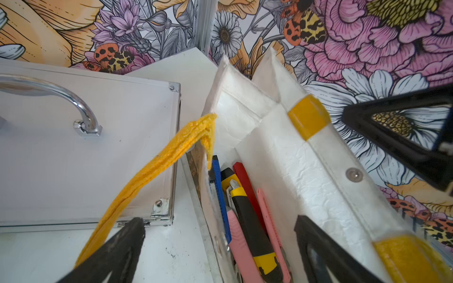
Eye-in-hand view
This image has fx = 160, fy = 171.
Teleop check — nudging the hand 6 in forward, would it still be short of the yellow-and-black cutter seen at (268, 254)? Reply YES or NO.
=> NO
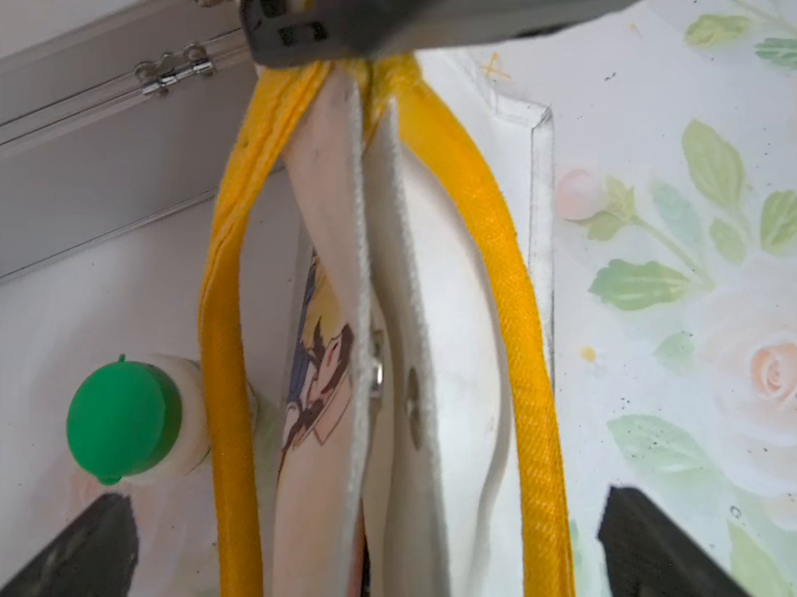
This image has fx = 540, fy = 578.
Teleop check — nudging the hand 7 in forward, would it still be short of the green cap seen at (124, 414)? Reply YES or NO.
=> NO
